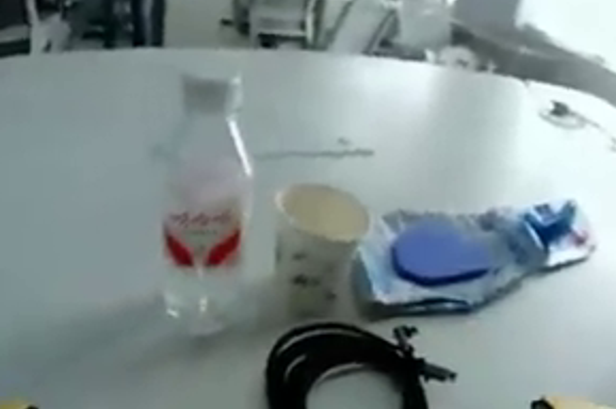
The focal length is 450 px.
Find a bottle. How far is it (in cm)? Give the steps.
Pixel: (205, 201)
Endpoints: (161, 205), (251, 203)
Apparent span = sqrt((251 - 161)^2 + (205 - 203)^2) = 90 px
Real span ≈ 5.2 cm
Distance = focal length * real span / apparent span = 450 * 5.2 / 90 = 26.0 cm
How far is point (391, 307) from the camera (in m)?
0.36
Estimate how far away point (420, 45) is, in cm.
221.0
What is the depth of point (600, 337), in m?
0.34
